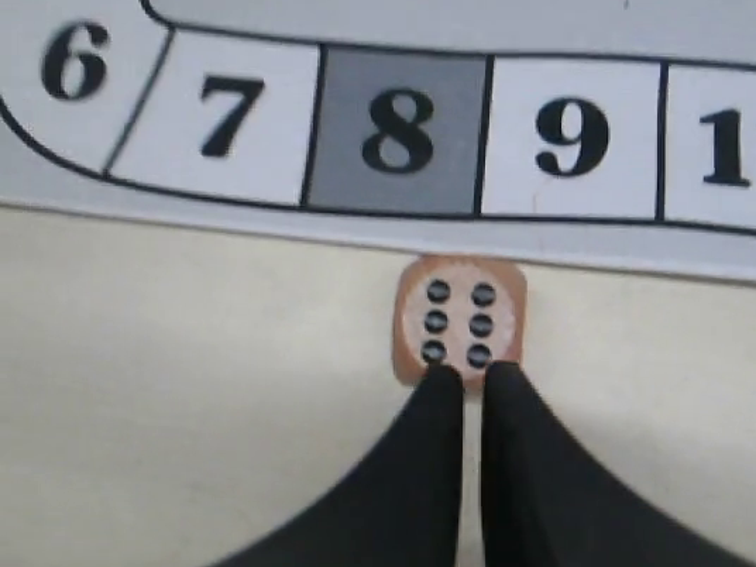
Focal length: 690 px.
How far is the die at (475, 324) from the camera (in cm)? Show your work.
Actual span ≈ 2.9 cm
Endpoints: (394, 318), (523, 329)
Span in the image = sqrt((523 - 394)^2 + (329 - 318)^2) = 129 px
Distance = focal length * actual span / span in the image = 690 * 2.9 / 129 = 15.5 cm
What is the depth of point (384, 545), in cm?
6.4
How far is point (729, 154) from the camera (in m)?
0.181
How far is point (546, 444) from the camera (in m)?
0.088
